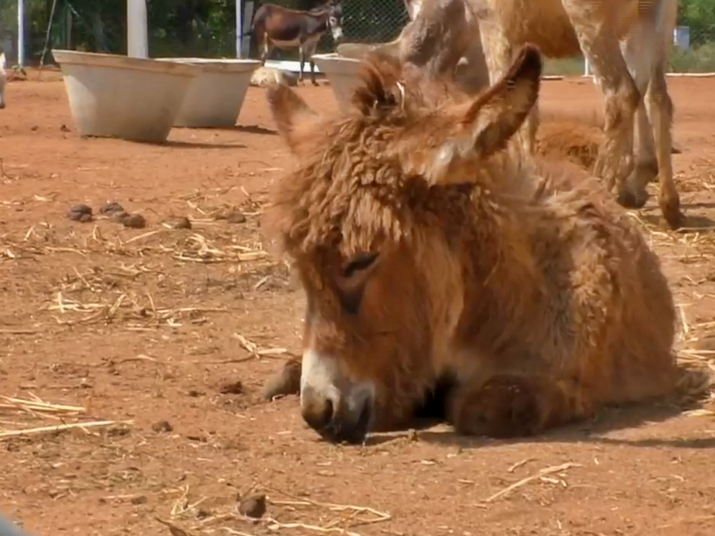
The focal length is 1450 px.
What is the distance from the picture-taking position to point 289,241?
4035 millimetres

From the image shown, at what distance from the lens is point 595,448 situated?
158 inches

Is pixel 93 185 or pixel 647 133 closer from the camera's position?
pixel 647 133

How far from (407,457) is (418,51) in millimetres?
6330

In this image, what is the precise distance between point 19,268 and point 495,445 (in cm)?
373

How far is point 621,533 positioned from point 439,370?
109 centimetres

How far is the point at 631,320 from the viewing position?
4.61 m

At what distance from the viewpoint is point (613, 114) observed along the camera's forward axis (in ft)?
26.0

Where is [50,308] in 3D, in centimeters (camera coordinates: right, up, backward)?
(-131, -17, -625)

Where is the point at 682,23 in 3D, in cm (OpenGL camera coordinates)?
(742, 557, -3307)

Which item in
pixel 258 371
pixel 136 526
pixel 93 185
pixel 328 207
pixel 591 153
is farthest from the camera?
pixel 93 185

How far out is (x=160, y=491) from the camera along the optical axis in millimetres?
3651

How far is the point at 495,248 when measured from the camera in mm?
4294

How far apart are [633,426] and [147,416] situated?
1483mm

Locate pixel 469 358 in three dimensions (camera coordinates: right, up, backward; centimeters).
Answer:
(34, -27, -435)

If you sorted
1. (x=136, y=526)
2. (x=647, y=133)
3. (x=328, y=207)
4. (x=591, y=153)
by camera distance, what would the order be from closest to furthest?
(x=136, y=526) → (x=328, y=207) → (x=591, y=153) → (x=647, y=133)

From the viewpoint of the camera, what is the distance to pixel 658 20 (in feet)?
28.5

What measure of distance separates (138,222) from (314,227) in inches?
178

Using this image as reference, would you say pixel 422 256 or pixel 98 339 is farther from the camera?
pixel 98 339

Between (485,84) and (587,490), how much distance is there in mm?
6850

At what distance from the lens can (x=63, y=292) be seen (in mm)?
6598

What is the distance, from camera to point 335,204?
4.02 meters

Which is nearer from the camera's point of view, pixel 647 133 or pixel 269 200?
pixel 269 200
